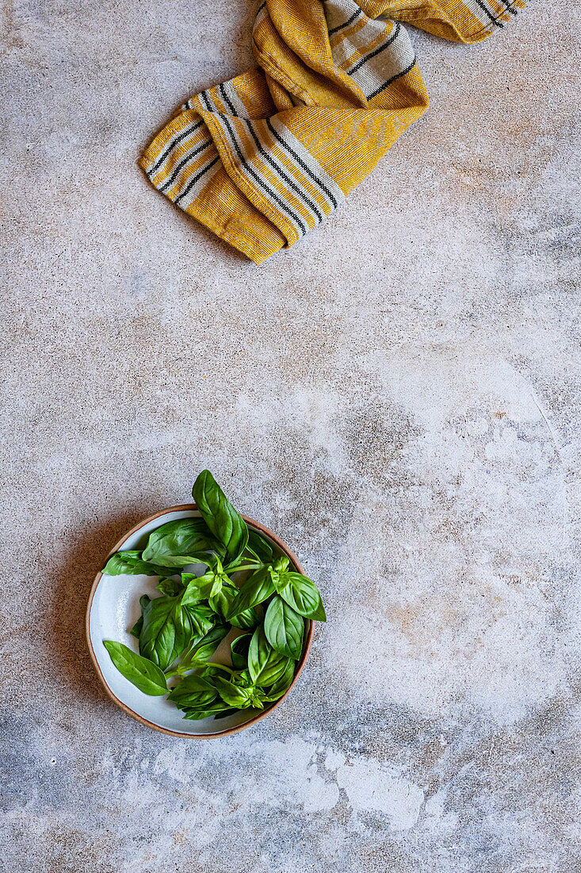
Is the ceramic bowl more than 130 centimetres from where the picture was taken?
No

Could you figure out which of the spot at pixel (449, 496) and the single basil leaf at (219, 515) is farther away?
The spot at pixel (449, 496)

The single basil leaf at (219, 515) to the ceramic bowl at (127, 612), how far?
11.9 centimetres

